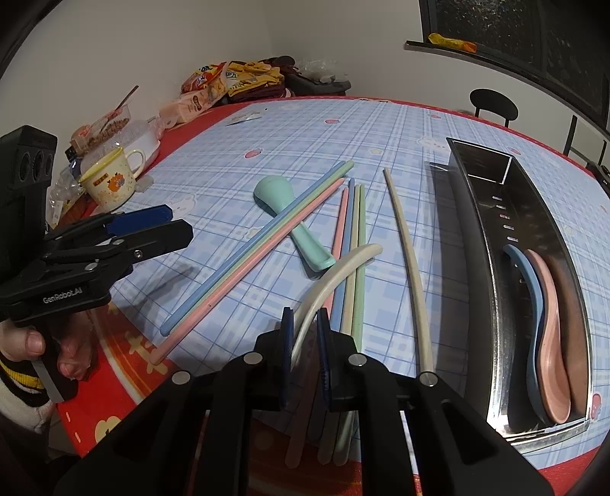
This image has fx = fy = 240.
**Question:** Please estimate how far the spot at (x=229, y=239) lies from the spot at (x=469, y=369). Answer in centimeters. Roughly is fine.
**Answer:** 21 cm

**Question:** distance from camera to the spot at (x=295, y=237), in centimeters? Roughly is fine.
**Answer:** 19 cm

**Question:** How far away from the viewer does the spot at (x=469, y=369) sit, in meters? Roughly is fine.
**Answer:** 0.10 m

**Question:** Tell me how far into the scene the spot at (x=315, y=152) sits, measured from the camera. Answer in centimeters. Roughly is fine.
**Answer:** 29 cm

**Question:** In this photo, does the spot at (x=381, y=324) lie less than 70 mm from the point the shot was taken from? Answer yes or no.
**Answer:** no

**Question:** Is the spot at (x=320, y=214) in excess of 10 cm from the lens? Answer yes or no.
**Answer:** yes

